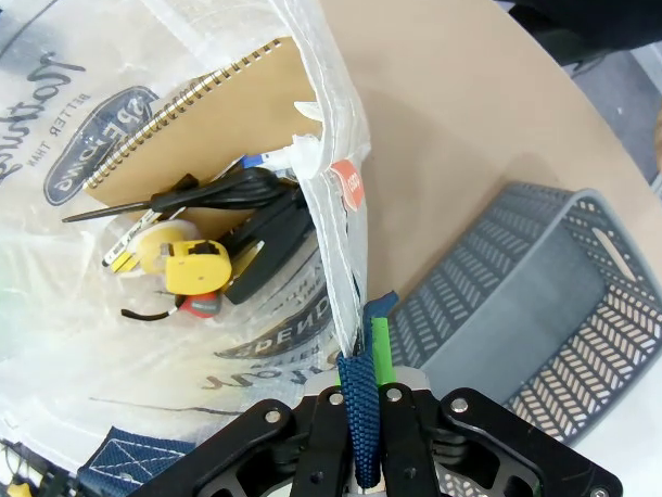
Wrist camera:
estimated depth of the woven navy strap seen at (358, 405)	10 cm
estimated depth of the spot at (602, 103)	127 cm
estimated depth of the spot at (590, 353)	39 cm
estimated depth of the spot at (597, 213)	28 cm
estimated depth of the spot at (422, 206)	38 cm
